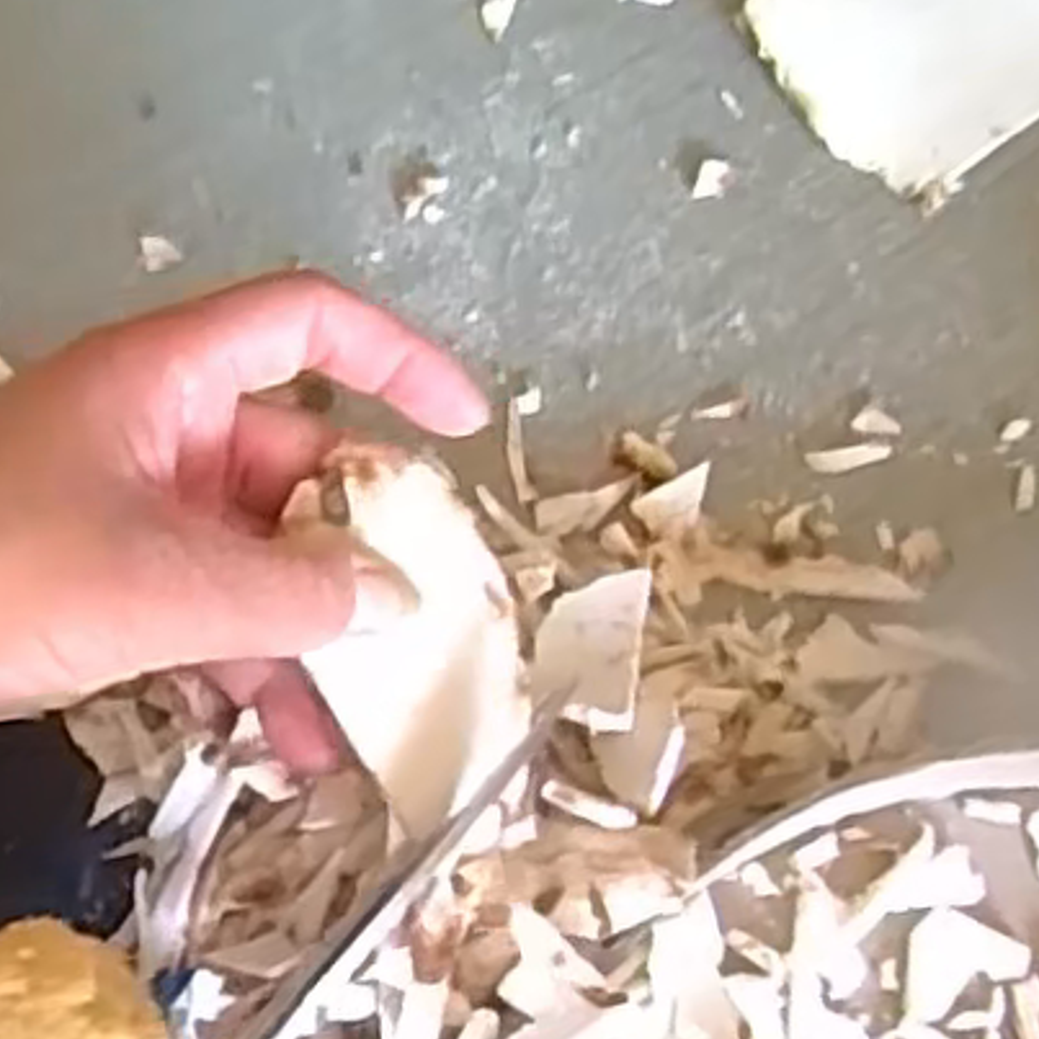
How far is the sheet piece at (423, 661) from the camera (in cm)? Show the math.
Endpoints: (327, 458), (495, 767)
Actual size: about 6.9 cm
Apparent size = sqrt((495 - 327)^2 + (767 - 458)^2) = 352 px
Focal length: about 1530 px
Distance = focal length * actual size / apparent size = 1530 * 6.9 / 352 = 30.0 cm
